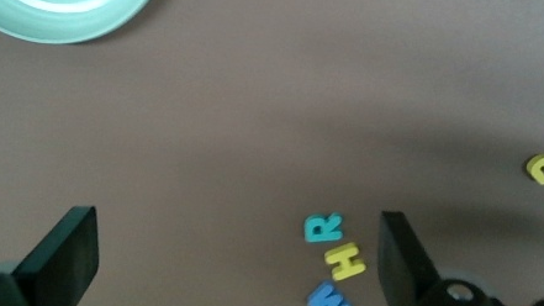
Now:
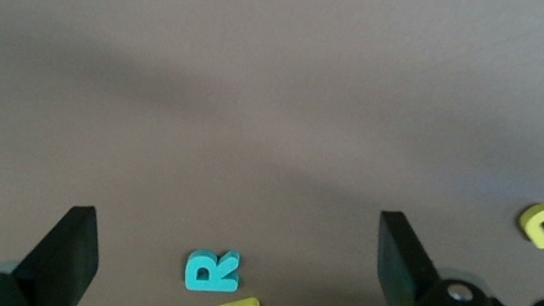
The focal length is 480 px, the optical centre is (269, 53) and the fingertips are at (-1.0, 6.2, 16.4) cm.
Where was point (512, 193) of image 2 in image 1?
[519, 148]
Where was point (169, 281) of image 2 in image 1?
[294, 238]
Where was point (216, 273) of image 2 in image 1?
[326, 228]
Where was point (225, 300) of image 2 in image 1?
[333, 246]
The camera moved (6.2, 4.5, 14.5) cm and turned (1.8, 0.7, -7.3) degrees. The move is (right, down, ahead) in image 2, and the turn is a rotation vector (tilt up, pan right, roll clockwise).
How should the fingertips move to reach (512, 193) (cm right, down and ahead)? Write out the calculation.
Match in image 1: (519, 148)
Lens distortion: small, but the point shifts too little to triangulate reliably
Depth by eye ≈ 30.4 cm
Right of the camera ≈ 15.6 cm
Down from the camera ≈ 9.0 cm
Offset = (right, down, depth) − fingertips = (15.6, 9.0, 30.4) − (-1.0, 6.2, 16.4) = (16.6, 2.8, 14.0) cm
Would closing now pinch that exact spot? no
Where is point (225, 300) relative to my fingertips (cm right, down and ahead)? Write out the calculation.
Match in image 1: (333, 246)
Lens distortion: small
Without the rotation = (333, 246) rotated by (-1.8, -0.7, 7.3) degrees = (302, 270)
Disparity in x = 302 − 225 = 77 px
Pixels from centre = 302 − 269 = 33 px
Depth = (focal length × move right − pixels from centre × move ahead) / disparity = (480 × 6.2 − 33 × 14.5) / 77 = (2976 − 478.5) / 77 = 2497.5 / 77 = 32.4 cm
Right of the camera ≈ -3.0 cm
Down from the camera ≈ 16.8 cm
Offset = (right, down, depth) − fingertips = (-3.0, 16.8, 32.4) − (-1.0, 6.2, 16.4) = (-2.0, 10.6, 16.0) cm
Would closing now pinch that exact spot? no
